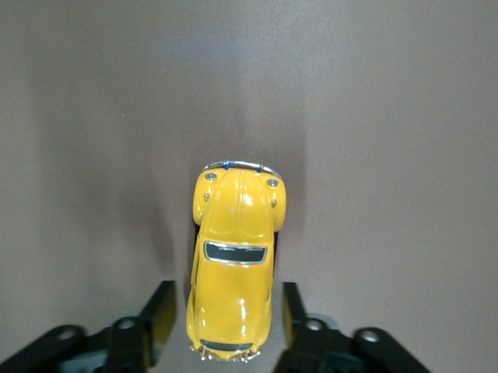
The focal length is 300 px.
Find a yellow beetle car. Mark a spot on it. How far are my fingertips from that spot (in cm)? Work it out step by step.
Where the fingertips would meet: at (231, 297), depth ≈ 16.4 cm
Yellow beetle car: at (239, 196), depth ≈ 13.8 cm
Forward = object depth − fingertip depth = 13.8 − 16.4 = -2.6 cm
Right of the fingertips ≈ 0.5 cm
Down from the fingertips ≈ -5.6 cm
Straight-line distance = √(forward² + right² + down²) = √((-2.6)² + 0.5² + (-5.6)²) = 6.2 cm
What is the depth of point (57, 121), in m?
0.158
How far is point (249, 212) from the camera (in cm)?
13.8
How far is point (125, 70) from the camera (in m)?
0.156
